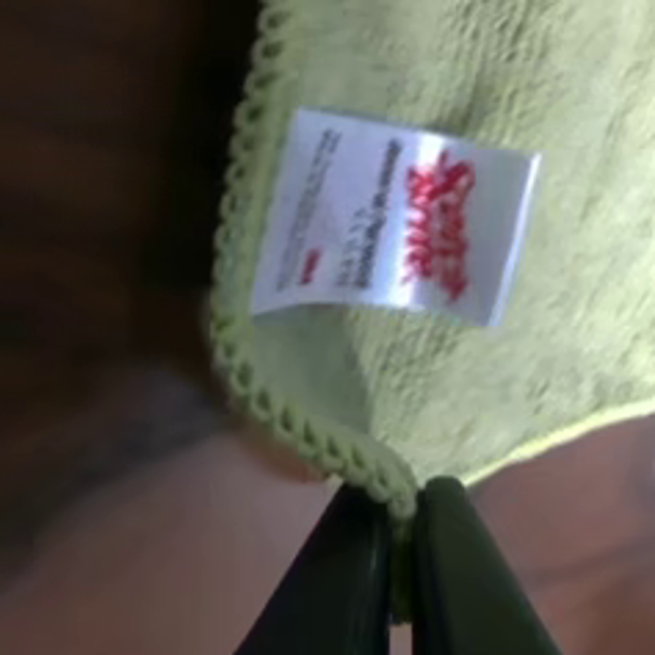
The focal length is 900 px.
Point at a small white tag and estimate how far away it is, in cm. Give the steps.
Position in the image: (396, 219)
Endpoints: (380, 306), (413, 132)
Apparent size = √((413 − 380)² + (306 − 132)²) = 177 px
Real size ≈ 2.0 cm
Distance = focal length × real size ÷ apparent size = 900 × 2.0 ÷ 177 = 10.2 cm
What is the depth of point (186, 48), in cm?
7.9
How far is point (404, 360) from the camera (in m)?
0.115
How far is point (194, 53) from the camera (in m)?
0.080
